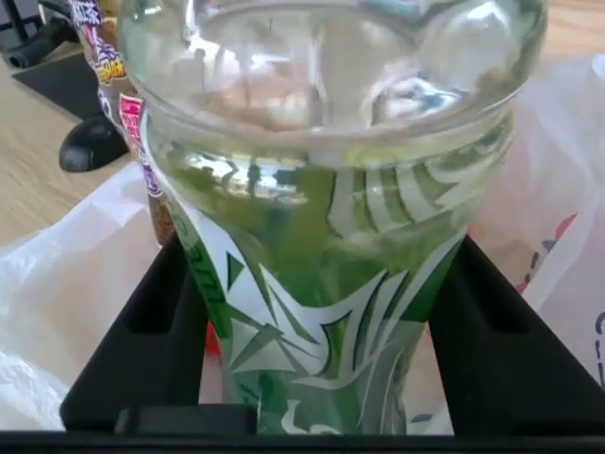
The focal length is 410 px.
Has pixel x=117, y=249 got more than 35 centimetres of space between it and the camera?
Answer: no
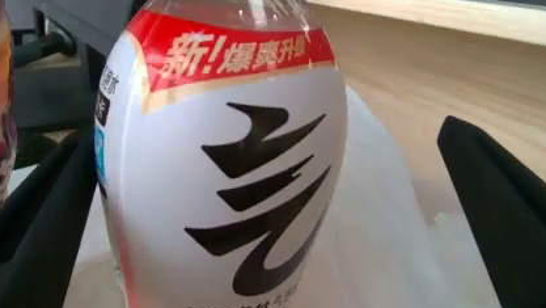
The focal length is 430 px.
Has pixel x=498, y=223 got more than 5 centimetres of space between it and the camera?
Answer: yes
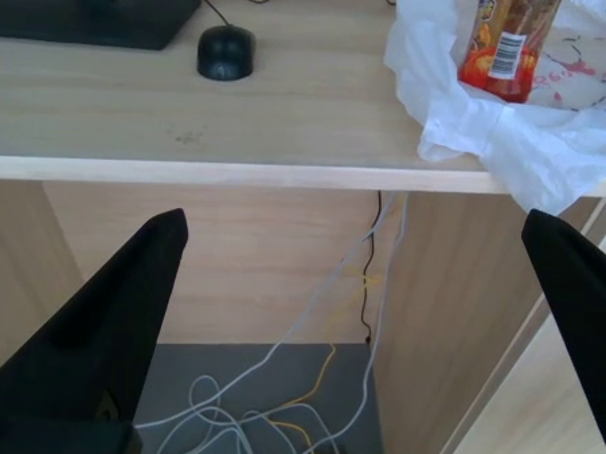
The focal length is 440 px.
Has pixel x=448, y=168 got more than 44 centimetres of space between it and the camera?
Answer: no
